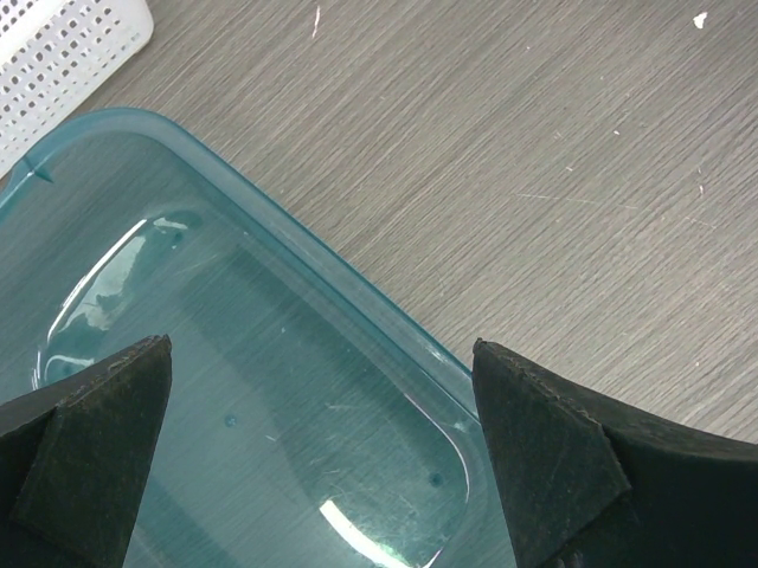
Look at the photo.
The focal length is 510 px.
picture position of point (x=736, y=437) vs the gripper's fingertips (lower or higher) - lower
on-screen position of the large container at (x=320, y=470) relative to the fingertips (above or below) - below
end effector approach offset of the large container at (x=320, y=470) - 1.4in
